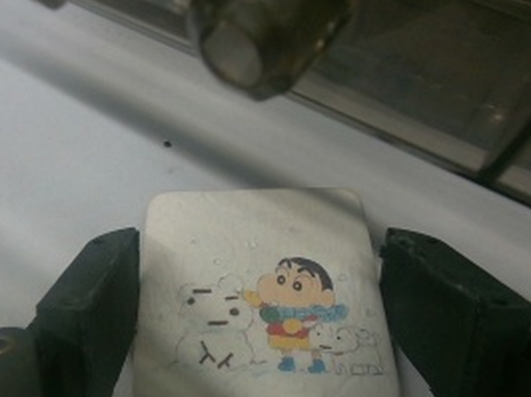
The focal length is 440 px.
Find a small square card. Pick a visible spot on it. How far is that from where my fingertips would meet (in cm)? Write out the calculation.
Where the fingertips would meet: pixel (255, 260), depth ≈ 11.2 cm
Small square card: pixel (264, 346), depth ≈ 8.3 cm
Ahead = object depth - fingertip depth = 8.3 - 11.2 = -2.9 cm
Right of the fingertips ≈ -0.1 cm
Down from the fingertips ≈ 1.5 cm
Distance = sqrt(ahead^2 + right^2 + down^2) = sqrt((-2.9)^2 + (-0.1)^2 + 1.5^2) = 3.3 cm
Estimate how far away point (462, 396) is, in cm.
6.9
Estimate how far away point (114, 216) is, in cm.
12.1
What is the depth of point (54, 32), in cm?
16.1
